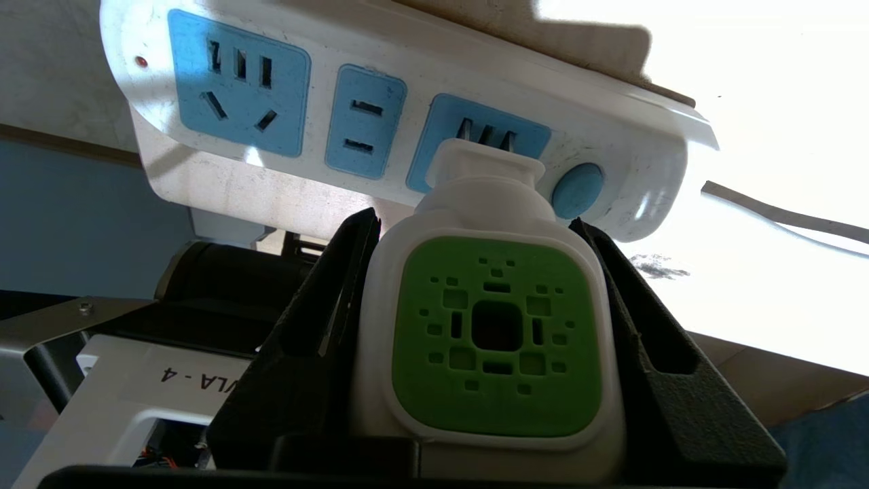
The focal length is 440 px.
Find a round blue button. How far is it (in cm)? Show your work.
Pixel: (577, 191)
Endpoints: (564, 175), (590, 206)
Apparent span = √((590 − 564)² + (206 − 175)²) = 40 px
Actual span ≈ 1.4 cm
Distance from the camera = focal length × actual span ÷ apparent span = 440 × 1.4 ÷ 40 = 15.4 cm
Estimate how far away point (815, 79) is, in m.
0.140
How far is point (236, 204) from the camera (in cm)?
19.9
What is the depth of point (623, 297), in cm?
9.7
